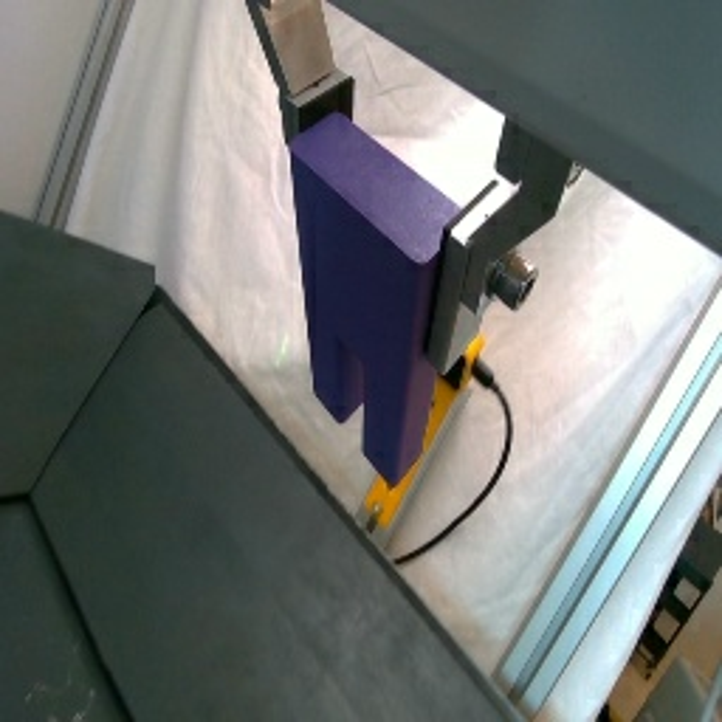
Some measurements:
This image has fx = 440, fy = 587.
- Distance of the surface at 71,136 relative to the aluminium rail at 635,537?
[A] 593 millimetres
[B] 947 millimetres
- B
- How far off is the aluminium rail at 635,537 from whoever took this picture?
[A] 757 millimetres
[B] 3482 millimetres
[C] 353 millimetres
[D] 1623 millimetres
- C
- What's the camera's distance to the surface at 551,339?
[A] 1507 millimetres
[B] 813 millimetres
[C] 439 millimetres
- C
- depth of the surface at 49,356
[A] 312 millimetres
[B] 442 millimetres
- B
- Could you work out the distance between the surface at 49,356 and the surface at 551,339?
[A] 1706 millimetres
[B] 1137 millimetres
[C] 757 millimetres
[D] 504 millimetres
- D
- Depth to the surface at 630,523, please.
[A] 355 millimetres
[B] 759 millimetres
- A
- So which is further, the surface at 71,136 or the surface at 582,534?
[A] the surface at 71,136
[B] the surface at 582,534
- A
